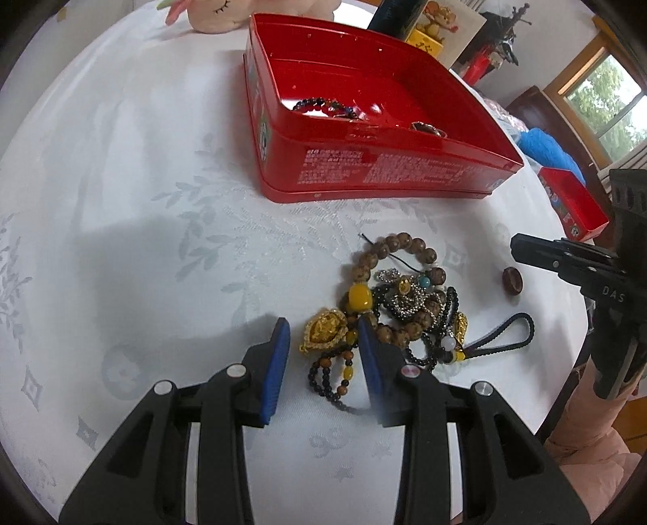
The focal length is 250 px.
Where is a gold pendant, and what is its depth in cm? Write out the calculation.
Location: (326, 328)
Endpoints: (304, 333), (347, 326)
Apparent size = sqrt((347 - 304)**2 + (333 - 326)**2) = 44 px
Real size ~ 2.3 cm
Distance = focal length * real size / apparent size = 250 * 2.3 / 44 = 13.1 cm
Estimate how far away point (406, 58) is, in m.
0.249
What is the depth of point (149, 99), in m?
0.152
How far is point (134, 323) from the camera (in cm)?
10.2
